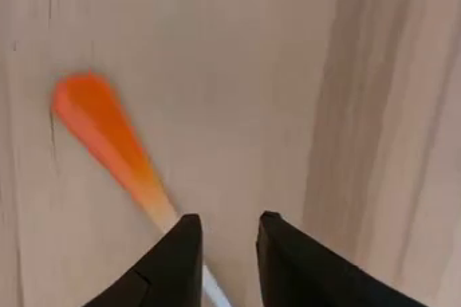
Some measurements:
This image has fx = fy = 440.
Determine whether the orange-handled fork is positioned to the right of the gripper in the frame. Reply YES or NO.
NO
Looking through the wrist camera, do I go up or down to face the orange-handled fork head-on?
up
Going 10 cm along the direction the fingers point: short of the orange-handled fork still? Reply YES or NO.
NO
